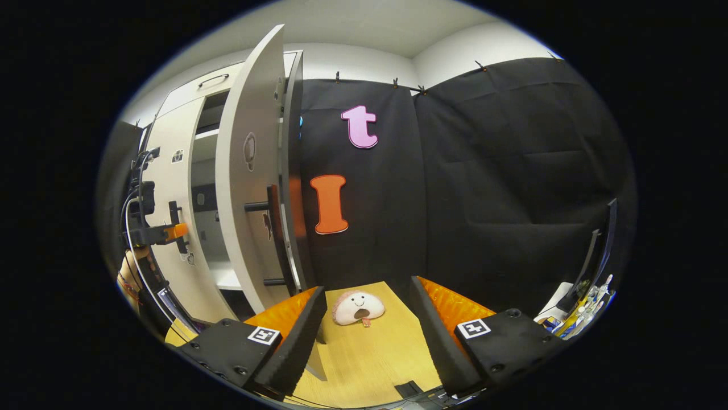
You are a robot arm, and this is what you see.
Q: How far away from the viewer does the spot at 521,226 sit?
A: 23.8 cm.
Q: Distance of the spot at 470,189 from the lens?
A: 32.3 cm.
Q: For the log: distance between the spot at 359,190 and the spot at 333,155?
A: 9.7 cm.
Q: Give me the range from the camera to the spot at 280,281.
A: 7.7 cm.
Q: Which lies at a shorter distance from the camera: the spot at 329,338 or the spot at 359,190?
A: The spot at 329,338.
